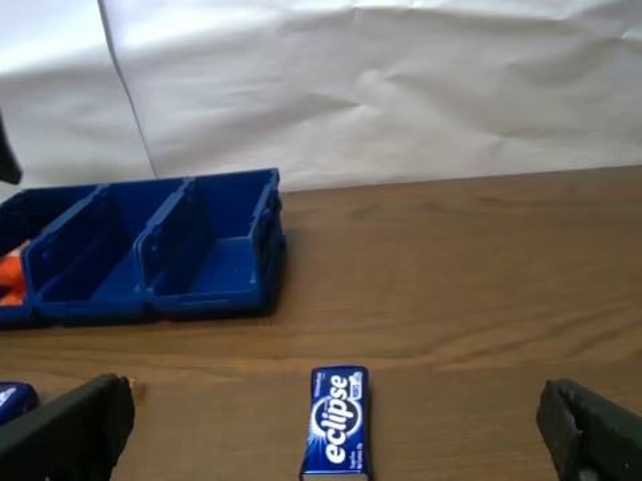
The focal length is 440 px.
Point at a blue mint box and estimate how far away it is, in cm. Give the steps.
Pixel: (337, 440)
Endpoints: (309, 423), (367, 423)
Span in the image = 367 - 309 = 58 px
Real span ≈ 3.5 cm
Depth = focal length · real span / span in the image = 440 · 3.5 / 58 = 26.6 cm
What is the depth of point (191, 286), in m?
0.438
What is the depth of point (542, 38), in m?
0.516
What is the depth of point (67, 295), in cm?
40.3
